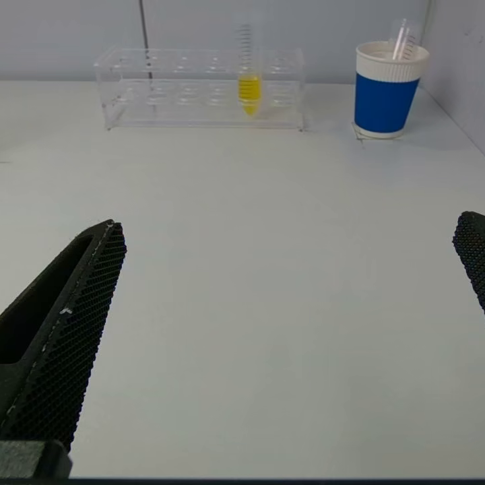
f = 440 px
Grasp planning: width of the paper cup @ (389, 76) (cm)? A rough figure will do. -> 6 centimetres
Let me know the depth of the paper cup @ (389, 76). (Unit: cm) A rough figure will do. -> 45 centimetres
